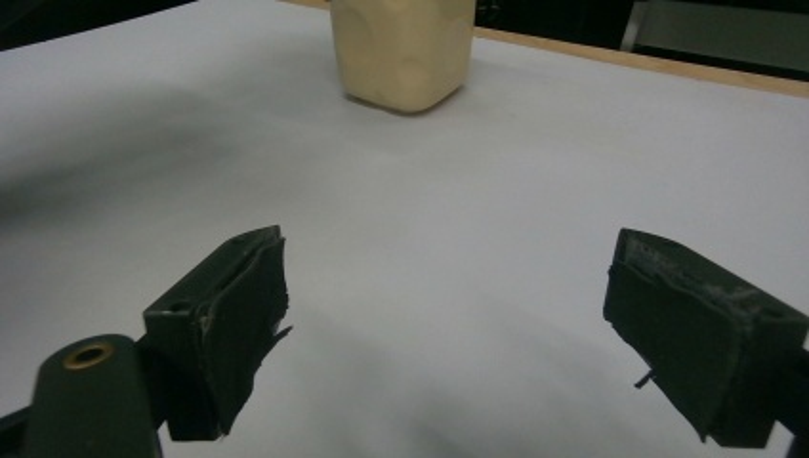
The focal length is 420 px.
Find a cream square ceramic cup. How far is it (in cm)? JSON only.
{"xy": [403, 39], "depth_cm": 25.9}
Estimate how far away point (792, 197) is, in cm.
22.0
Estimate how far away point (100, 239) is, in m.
0.211
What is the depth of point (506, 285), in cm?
18.2
